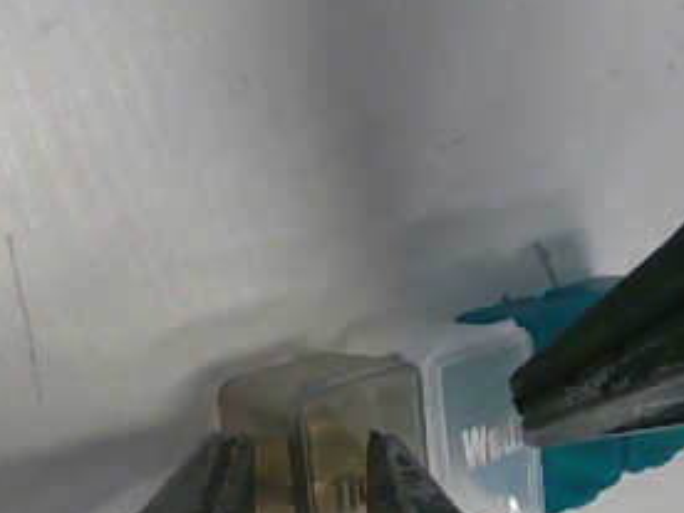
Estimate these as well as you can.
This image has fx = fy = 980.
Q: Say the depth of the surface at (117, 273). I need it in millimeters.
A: about 144 millimetres
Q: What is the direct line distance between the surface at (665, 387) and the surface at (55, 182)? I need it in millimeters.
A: about 93 millimetres
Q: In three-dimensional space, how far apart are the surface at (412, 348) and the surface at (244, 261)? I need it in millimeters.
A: about 31 millimetres
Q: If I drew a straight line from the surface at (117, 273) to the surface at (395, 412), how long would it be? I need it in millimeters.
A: about 47 millimetres
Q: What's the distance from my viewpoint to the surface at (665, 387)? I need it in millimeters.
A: about 144 millimetres
